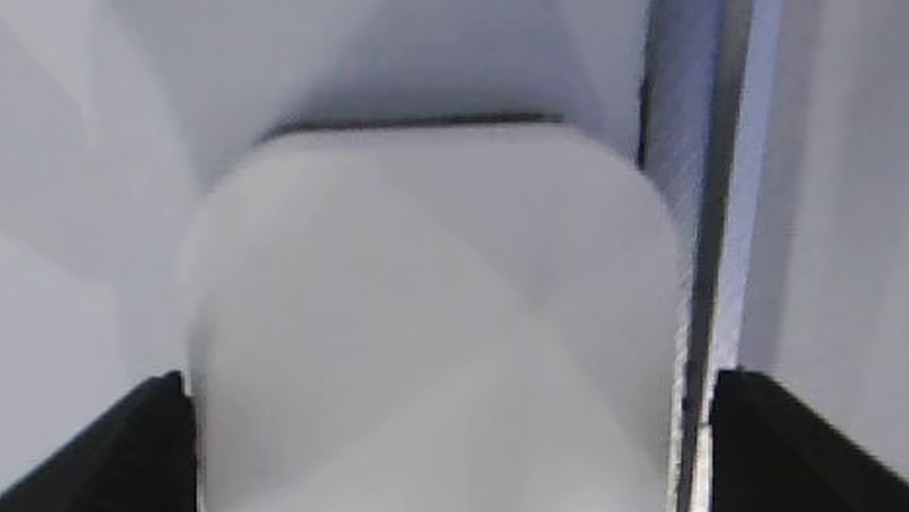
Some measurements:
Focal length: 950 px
Depth reading at the flat white plastic eraser at <436, 427>?
13 centimeters
